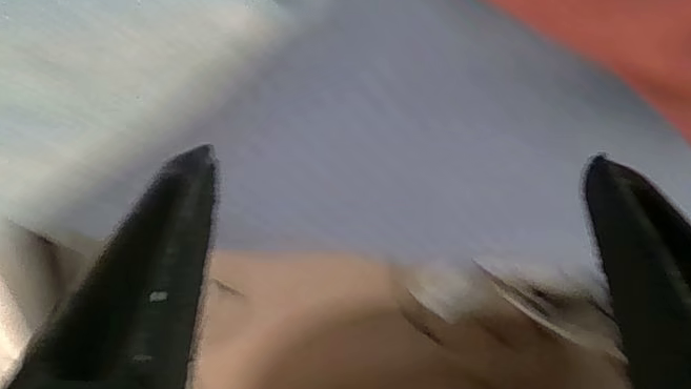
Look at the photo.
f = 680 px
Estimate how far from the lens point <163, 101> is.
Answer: Roughly 206 millimeters.
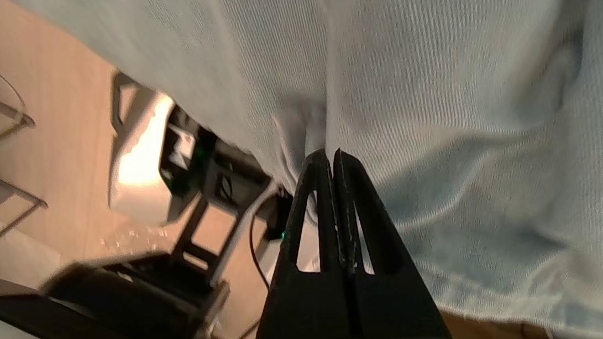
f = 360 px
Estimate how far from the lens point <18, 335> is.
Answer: Roughly 284 millimeters.
